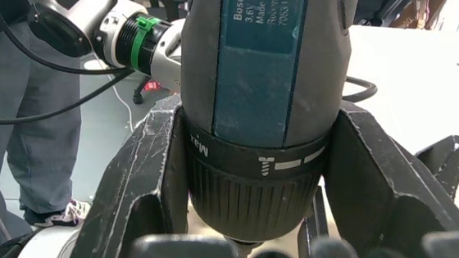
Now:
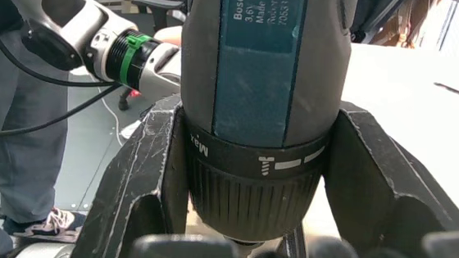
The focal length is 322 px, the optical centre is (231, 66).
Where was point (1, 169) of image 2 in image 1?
[18, 160]
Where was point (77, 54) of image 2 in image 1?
[85, 37]
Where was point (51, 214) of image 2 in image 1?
[69, 205]
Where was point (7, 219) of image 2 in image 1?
[28, 209]
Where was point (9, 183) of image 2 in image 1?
[26, 175]
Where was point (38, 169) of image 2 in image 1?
[55, 161]
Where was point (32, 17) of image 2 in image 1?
[38, 0]
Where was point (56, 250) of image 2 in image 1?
[66, 234]
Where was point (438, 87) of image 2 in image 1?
out of view
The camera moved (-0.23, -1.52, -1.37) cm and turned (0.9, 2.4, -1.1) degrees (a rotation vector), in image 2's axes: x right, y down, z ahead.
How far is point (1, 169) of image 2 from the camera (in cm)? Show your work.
Match in image 1: (18, 160)
Lens distortion: small
With the camera's turn undone = (18, 160) rotated by (-0.9, -2.4, 1.1) degrees = (-5, 164)
Parallax in x = -5 − 1 = -6 px, too small to triangulate
Depth by eye ≈ 79.3 cm
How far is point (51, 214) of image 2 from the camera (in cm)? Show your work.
Match in image 1: (69, 205)
Lens distortion: small
With the camera's turn undone = (69, 205) rotated by (-0.9, -2.4, 1.1) degrees = (48, 211)
Parallax in x = 48 − 51 = -3 px, too small to triangulate
Depth by eye ≈ 91.9 cm
